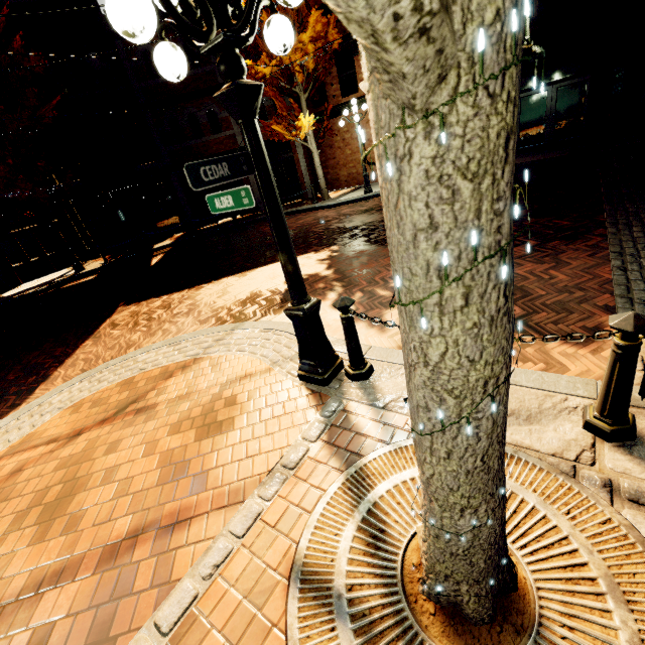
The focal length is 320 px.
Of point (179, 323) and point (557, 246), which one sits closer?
point (557, 246)

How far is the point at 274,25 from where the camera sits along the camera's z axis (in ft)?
8.16

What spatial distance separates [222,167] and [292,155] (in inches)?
711

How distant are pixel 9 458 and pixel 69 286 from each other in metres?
11.7

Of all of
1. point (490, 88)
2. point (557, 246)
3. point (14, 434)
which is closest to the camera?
point (490, 88)

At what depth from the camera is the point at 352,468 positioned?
238 centimetres

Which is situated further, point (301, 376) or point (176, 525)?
point (301, 376)

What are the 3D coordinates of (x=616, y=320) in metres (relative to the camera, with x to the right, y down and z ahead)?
(1.68, -0.01, 1.84)

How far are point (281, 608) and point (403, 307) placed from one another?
1.87 metres

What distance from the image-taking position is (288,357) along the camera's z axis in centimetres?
404

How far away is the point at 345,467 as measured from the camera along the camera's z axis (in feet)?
8.02

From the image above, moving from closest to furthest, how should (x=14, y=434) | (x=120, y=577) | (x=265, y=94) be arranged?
(x=120, y=577) → (x=14, y=434) → (x=265, y=94)

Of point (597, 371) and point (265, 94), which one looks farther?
point (265, 94)

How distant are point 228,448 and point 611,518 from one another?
2650 millimetres

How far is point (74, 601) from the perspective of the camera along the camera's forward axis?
2.05 m

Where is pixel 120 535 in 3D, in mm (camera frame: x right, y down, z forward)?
(-1484, 1566, 2369)

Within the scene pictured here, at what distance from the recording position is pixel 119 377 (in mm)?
4789

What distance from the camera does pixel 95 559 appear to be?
225 centimetres

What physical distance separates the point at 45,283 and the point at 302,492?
16.8 metres

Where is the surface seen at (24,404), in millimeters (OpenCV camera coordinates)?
(-4473, 1234, 4844)

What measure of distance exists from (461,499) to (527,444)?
1.44 m

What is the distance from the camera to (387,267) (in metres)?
6.25

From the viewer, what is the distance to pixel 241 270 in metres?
8.77
